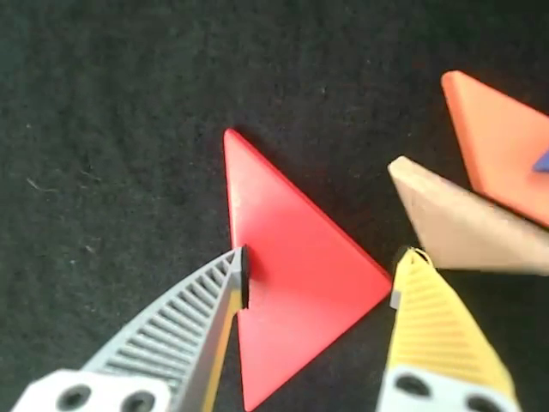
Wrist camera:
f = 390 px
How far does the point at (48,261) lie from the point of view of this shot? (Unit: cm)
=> 13.2 cm
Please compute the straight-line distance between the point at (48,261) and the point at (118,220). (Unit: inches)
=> 1.2 in
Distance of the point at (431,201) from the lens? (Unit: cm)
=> 11.2 cm
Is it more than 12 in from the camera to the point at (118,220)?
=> Nope
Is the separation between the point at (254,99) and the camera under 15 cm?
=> Yep
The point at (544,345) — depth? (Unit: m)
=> 0.125 m
